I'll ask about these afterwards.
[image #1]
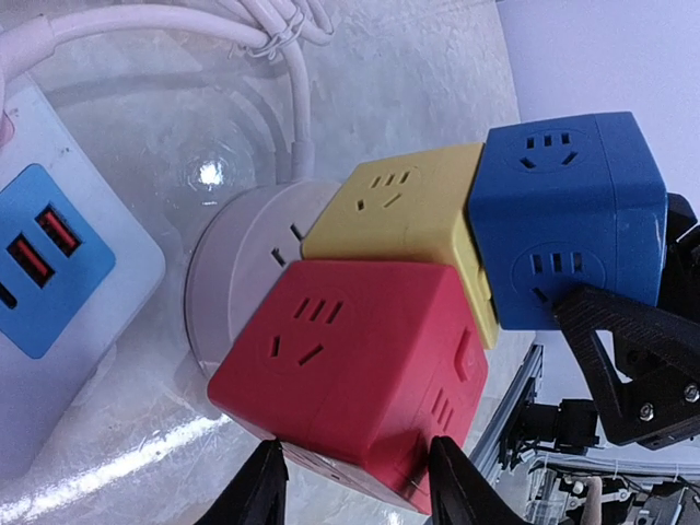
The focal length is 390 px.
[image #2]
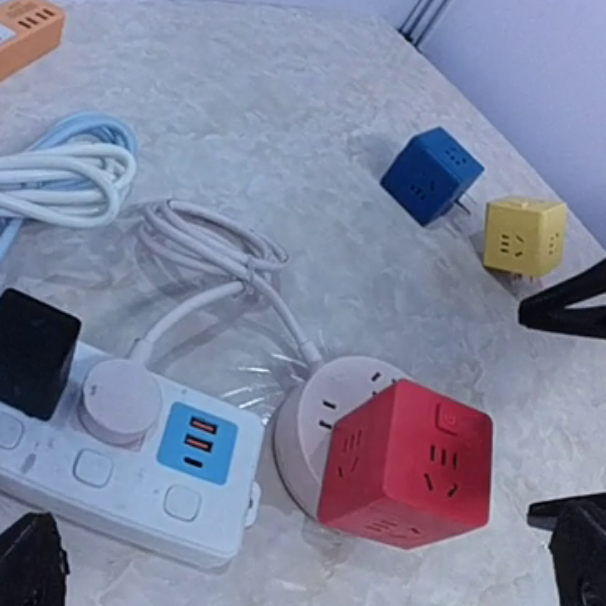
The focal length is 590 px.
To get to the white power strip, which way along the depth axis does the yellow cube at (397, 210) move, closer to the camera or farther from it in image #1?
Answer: closer
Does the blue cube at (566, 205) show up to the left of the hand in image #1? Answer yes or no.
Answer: no
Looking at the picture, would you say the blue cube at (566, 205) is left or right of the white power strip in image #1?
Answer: right
